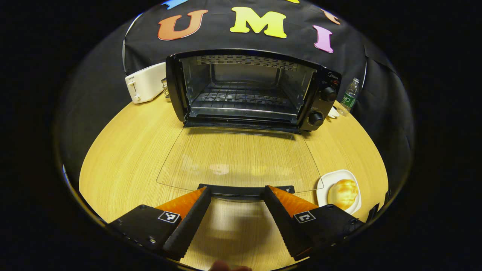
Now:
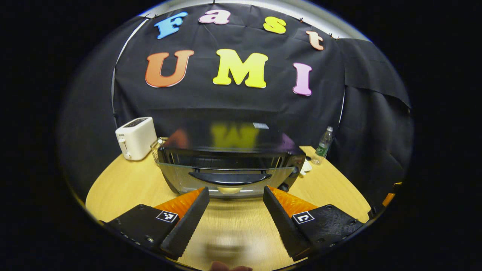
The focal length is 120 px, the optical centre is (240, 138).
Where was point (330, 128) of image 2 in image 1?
[356, 80]
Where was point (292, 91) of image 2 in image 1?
[313, 46]
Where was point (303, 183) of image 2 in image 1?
[332, 127]
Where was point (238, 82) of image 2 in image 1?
[256, 31]
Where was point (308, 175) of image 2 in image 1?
[336, 121]
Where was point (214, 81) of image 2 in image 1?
[231, 30]
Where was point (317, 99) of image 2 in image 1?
[340, 58]
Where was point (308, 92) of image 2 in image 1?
[331, 50]
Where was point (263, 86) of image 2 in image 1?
[284, 36]
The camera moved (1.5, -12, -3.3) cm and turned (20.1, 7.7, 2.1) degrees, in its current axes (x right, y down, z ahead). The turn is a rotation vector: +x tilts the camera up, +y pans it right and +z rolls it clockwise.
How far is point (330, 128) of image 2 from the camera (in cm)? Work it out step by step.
In image 1: (356, 80)
Lens distortion: too large to triangulate
Estimated depth ≈ 41.2 cm
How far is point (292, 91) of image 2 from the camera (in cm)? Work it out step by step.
In image 1: (313, 46)
Lens distortion: too large to triangulate
Estimated depth ≈ 67.7 cm
